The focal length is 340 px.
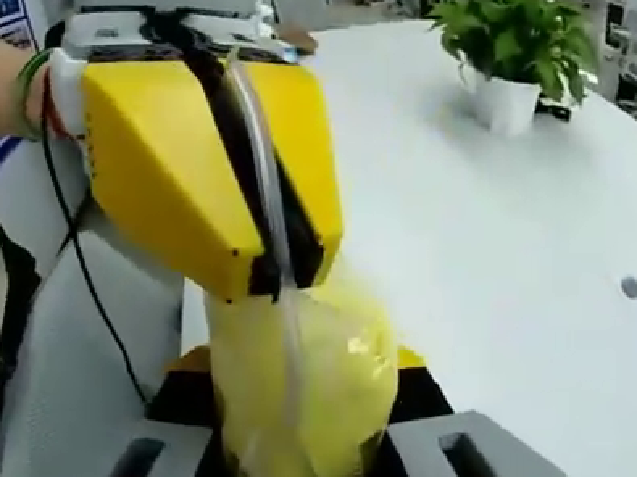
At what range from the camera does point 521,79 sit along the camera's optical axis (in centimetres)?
51.8

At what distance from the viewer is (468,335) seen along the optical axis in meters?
0.36

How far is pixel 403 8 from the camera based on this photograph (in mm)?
4505

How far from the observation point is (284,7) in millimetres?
2270

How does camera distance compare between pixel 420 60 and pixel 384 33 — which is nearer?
pixel 420 60

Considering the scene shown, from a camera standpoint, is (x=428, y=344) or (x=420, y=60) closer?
(x=428, y=344)

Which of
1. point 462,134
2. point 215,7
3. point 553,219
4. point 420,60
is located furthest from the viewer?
point 420,60

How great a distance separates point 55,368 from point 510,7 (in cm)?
81.8

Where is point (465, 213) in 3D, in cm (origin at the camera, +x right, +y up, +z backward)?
(22.7, 3.3, -49.2)

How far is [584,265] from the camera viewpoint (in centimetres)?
38.3

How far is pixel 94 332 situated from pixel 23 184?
156.3 centimetres

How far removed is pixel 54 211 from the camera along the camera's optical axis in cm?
152.9

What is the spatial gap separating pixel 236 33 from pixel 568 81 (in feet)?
2.23

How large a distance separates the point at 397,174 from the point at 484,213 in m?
0.17

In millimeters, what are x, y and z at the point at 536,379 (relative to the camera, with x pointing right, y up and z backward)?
(240, -165, -298)

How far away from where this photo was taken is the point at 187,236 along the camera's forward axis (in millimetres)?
44

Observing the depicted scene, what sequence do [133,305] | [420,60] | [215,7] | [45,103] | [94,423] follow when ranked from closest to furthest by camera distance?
[215,7]
[45,103]
[94,423]
[133,305]
[420,60]

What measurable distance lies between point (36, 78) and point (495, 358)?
49.4 centimetres

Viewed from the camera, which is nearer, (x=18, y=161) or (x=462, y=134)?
(x=462, y=134)

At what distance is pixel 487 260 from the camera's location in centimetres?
42.6

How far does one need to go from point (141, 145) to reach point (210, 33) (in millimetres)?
88

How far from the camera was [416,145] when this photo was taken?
64.0 centimetres

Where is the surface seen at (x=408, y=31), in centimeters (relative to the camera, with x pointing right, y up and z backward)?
(45.7, 98.3, -138.5)
